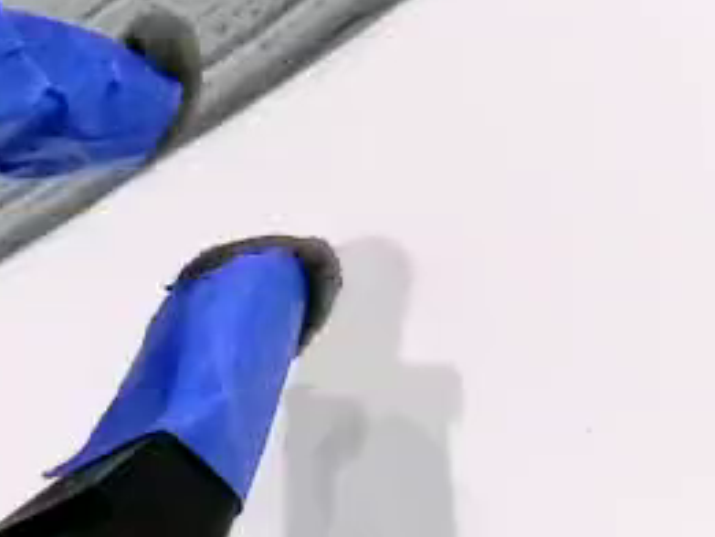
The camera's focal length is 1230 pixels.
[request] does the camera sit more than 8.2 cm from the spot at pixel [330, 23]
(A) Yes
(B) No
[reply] A
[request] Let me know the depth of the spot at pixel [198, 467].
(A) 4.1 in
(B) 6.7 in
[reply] A
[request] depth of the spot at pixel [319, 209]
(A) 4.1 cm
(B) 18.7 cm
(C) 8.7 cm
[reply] B
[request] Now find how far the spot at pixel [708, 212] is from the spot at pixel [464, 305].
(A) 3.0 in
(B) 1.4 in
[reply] B
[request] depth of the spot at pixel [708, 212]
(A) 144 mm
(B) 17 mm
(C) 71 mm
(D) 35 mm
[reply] A
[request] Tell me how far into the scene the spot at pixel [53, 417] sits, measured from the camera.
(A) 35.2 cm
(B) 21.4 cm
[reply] B
